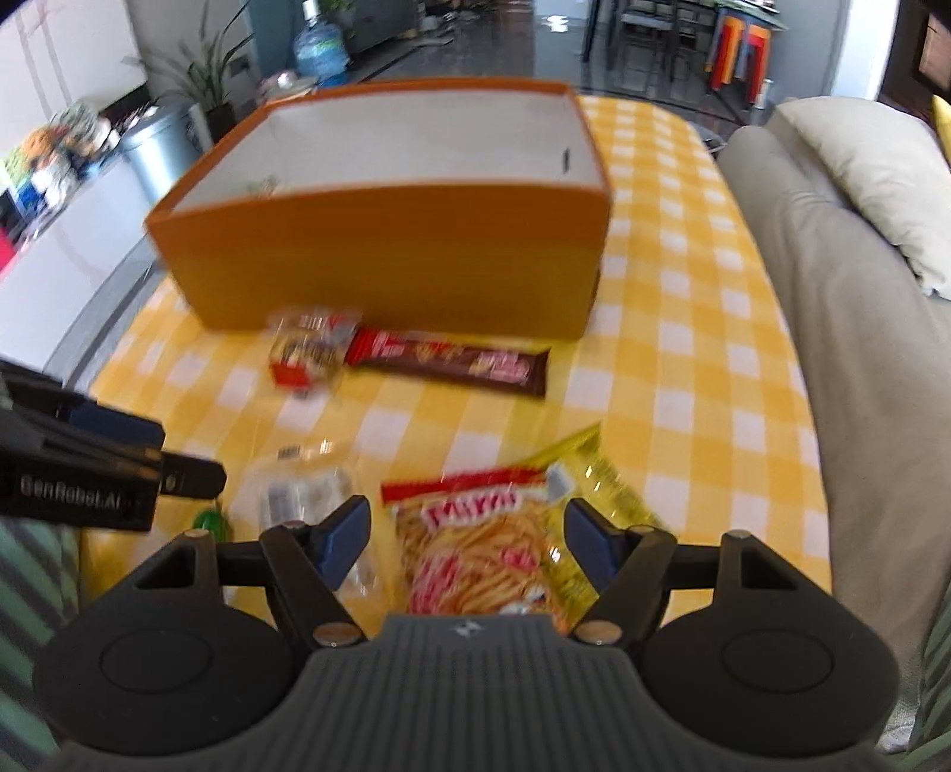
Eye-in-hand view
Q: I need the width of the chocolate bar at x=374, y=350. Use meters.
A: around 0.024 meters
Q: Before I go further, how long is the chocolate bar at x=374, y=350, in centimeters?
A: around 12.5 centimeters
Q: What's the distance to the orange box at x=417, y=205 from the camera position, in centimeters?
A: around 21.3 centimeters
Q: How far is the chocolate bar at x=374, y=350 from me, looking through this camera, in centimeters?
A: around 27.4 centimeters
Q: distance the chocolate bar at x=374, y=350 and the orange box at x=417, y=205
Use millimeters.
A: around 98 millimeters
